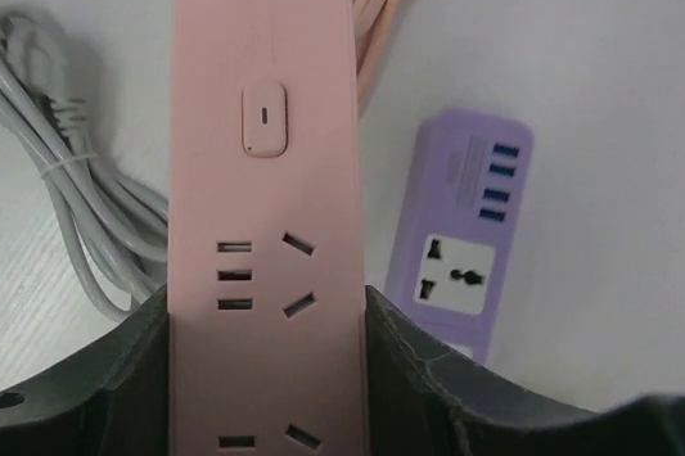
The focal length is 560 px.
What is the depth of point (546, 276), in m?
0.296
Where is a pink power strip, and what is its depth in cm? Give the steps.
Location: (267, 242)
Edges: (169, 255), (361, 254)
Span in the image = sqrt((361 - 169)**2 + (255 - 254)**2) = 192 px
True span ~ 4.2 cm
Depth = focal length * true span / span in the image = 560 * 4.2 / 192 = 12.2 cm
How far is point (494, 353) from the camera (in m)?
0.297
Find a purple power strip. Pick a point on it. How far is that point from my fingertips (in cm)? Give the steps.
Where the fingertips would meet: pixel (268, 294), depth ~ 15.0 cm
Purple power strip: pixel (472, 149), depth ~ 26.4 cm
Ahead = object depth - fingertip depth = 26.4 - 15.0 = 11.4 cm
Right of the fingertips ~ 9.6 cm
Down from the fingertips ~ -5.6 cm
Distance = sqrt(ahead**2 + right**2 + down**2) = sqrt(11.4**2 + 9.6**2 + (-5.6)**2) = 15.9 cm
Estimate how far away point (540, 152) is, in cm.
29.5
